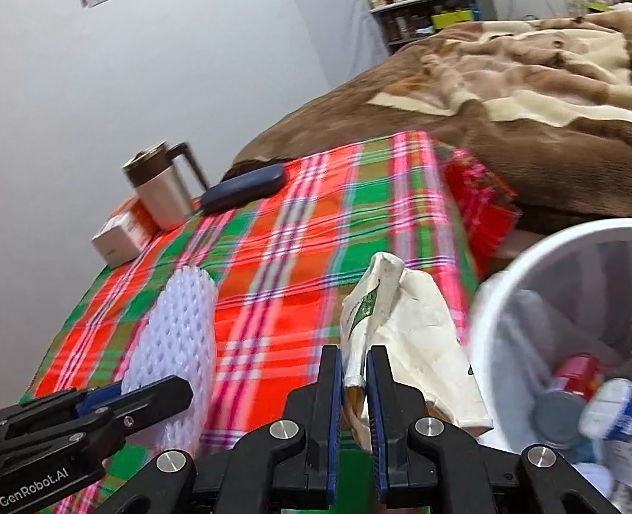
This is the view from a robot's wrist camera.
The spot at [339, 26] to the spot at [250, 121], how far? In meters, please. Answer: It's about 0.888 m.
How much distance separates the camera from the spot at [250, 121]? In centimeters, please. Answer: It's about 145.8 cm away.
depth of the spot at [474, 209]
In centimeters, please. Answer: Roughly 43.9 cm from the viewpoint.
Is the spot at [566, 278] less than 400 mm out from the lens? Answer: Yes.
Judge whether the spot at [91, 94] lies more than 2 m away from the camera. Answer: No.
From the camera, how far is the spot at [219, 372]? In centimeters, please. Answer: I'd say 28.2 cm.
